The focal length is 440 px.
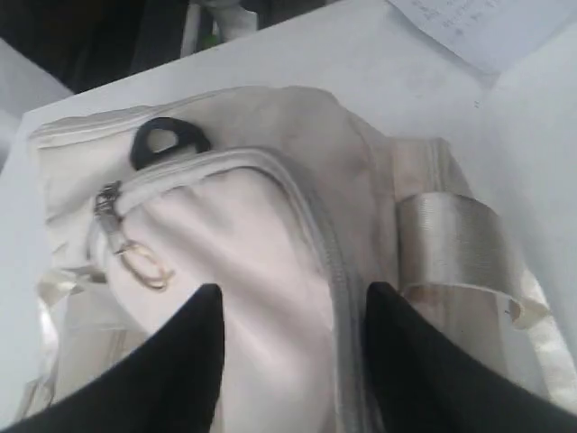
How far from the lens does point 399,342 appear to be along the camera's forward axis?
8.6cm

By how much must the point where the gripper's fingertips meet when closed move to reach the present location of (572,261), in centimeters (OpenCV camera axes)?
(17.3, 0.7, 15.5)

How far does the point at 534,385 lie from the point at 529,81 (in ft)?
0.722

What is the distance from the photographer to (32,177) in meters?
0.554

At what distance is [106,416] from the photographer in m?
0.063

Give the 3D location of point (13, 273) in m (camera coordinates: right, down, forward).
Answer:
(-0.293, 0.082, 0.480)

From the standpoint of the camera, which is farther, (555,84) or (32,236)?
(32,236)

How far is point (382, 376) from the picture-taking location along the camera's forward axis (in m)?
0.093

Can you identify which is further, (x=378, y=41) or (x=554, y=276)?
(x=378, y=41)

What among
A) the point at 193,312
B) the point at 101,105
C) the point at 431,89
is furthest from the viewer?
the point at 101,105

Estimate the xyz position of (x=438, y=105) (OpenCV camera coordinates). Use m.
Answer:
(0.125, -0.075, 0.369)

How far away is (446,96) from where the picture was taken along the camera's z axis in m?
0.370

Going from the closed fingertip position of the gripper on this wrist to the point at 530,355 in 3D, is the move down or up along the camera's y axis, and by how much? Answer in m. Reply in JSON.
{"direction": "down", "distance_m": 0.058}

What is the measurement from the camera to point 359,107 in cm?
40.6

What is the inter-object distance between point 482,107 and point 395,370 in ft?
1.033

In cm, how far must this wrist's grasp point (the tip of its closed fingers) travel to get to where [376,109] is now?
30.7

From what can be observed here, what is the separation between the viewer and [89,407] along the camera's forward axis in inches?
2.61

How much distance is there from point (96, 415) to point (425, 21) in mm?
428

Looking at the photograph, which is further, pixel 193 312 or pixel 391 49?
pixel 391 49

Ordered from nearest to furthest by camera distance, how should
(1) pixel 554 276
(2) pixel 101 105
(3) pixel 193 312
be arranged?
(3) pixel 193 312, (1) pixel 554 276, (2) pixel 101 105

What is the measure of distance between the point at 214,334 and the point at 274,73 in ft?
1.369

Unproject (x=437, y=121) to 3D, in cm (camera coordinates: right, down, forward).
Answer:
(12.3, -6.1, 36.3)

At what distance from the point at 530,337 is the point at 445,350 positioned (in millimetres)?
210

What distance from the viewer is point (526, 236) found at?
0.960 ft

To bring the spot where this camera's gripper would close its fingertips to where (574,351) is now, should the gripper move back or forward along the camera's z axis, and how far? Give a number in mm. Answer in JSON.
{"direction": "forward", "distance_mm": 132}

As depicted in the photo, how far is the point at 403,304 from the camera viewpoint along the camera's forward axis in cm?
10.0

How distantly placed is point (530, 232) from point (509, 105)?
105 millimetres
